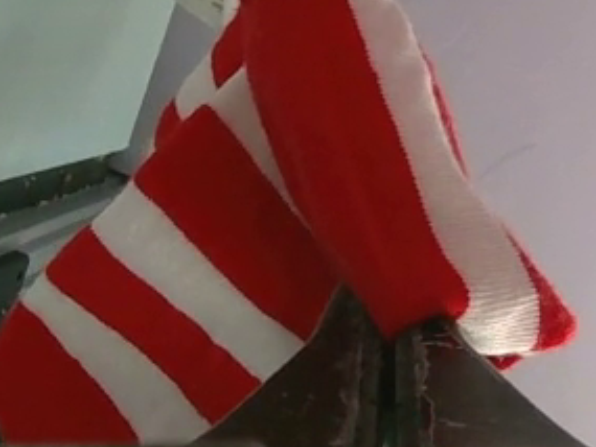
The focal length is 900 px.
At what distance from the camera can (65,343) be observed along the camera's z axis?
16.5 cm

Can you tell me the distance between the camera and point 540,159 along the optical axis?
2.476 feet

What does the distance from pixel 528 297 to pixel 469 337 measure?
1.2 centimetres

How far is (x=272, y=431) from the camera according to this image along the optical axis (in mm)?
84

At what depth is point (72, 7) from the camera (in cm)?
54.2

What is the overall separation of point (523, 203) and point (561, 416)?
0.651ft

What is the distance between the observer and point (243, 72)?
5.84 inches

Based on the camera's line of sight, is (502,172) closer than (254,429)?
No

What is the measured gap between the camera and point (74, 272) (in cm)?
16.7

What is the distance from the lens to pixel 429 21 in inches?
29.44

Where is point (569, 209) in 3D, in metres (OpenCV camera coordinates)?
(0.237, -0.012, 0.759)

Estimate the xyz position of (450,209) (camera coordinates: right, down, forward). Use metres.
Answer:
(0.022, -0.002, 0.124)

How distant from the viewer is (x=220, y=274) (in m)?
0.151

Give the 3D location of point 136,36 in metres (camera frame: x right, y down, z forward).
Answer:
(-0.114, -0.135, 0.657)

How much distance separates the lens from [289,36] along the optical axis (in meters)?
0.138

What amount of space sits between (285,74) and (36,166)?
1.578 ft
